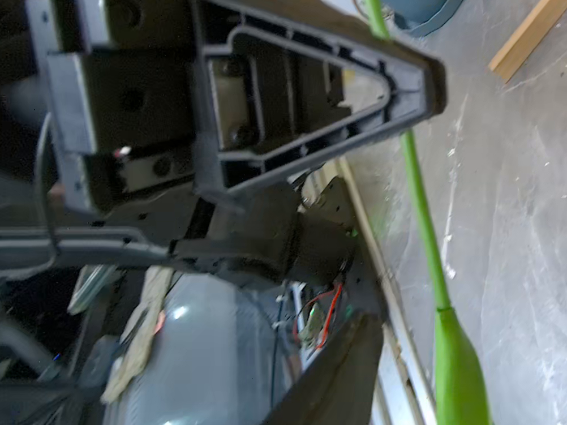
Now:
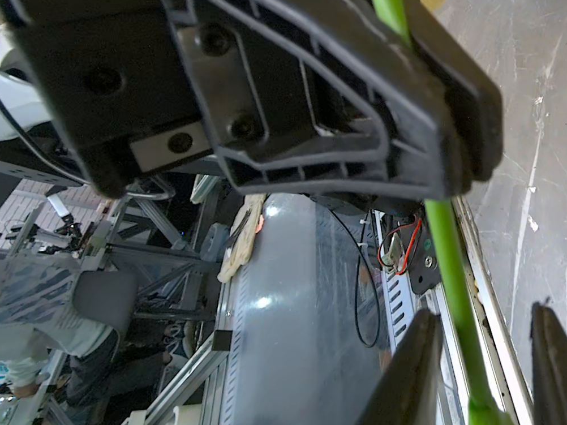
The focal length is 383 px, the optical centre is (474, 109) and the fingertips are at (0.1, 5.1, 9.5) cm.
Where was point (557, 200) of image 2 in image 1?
[471, 244]
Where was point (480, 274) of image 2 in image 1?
[402, 333]
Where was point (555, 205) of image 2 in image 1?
[469, 249]
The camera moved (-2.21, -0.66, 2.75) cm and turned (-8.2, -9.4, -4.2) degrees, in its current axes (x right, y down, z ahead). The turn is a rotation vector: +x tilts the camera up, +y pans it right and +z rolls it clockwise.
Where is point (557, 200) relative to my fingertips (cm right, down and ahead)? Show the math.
Match in image 1: (471, 244)
Lens distortion: small
Corrected for the turn = (471, 244) rotated by (8.2, 9.4, 4.2) degrees = (526, 188)
Parallax in x = 526 - 557 = -31 px
Pixels from centre = 526 - 474 = 52 px
Depth = (focal length * move right - pixels from centre * move ahead) / parallax = (383 * (-2.21) - 52 * 2.75) / (-31) = (-846.43 - 143) / (-31) = -989.43 / (-31) = 31.9 cm
Right of the camera ≈ 6.9 cm
Down from the camera ≈ 7.1 cm
Offset = (right, down, depth) - fingertips = (6.9, 7.1, 31.9) - (0.1, 5.1, 9.5) = (6.8, 2.0, 22.4) cm
Between the fingers? no
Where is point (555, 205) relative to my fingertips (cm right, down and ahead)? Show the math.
Match in image 1: (469, 249)
Lens distortion: small
Corrected for the turn = (469, 249) rotated by (8.2, 9.4, 4.2) degrees = (523, 192)
Parallax in x = 523 - 555 = -32 px
Pixels from centre = 523 - 474 = 49 px
Depth = (focal length * move right - pixels from centre * move ahead) / parallax = (383 * (-2.21) - 49 * 2.75) / (-32) = (-846.43 - 134.75) / (-32) = -981.18 / (-32) = 30.7 cm
Right of the camera ≈ 6.5 cm
Down from the camera ≈ 7.1 cm
Offset = (right, down, depth) - fingertips = (6.5, 7.1, 30.7) - (0.1, 5.1, 9.5) = (6.4, 2.0, 21.2) cm
Between the fingers? no
